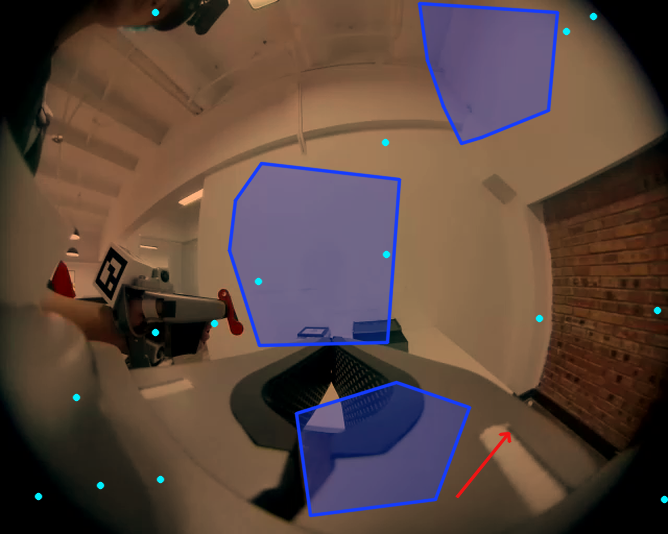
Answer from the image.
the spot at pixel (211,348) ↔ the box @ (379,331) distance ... 1348 mm.
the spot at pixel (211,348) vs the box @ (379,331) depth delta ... 319 mm.
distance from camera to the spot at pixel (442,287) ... 789 mm.
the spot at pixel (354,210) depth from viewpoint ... 898 mm.
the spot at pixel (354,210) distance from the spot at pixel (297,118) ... 920 mm.
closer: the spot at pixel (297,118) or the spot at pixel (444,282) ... The spot at pixel (444,282).
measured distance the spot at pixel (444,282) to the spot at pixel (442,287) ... 32 mm.
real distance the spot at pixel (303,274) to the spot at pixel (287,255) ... 160 mm.
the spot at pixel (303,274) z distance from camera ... 924 mm.
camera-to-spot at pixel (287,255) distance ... 948 mm.
